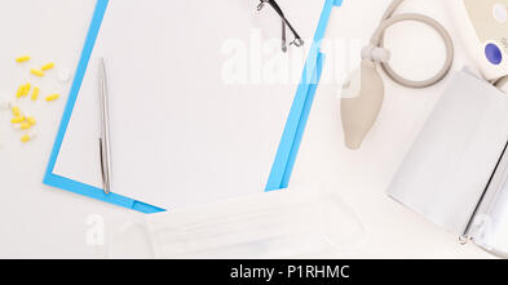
End to end, the silver pen spans about 13.8 centimetres.
A gripper closing on the silver pen needs an opening of about 0.8 centimetres.
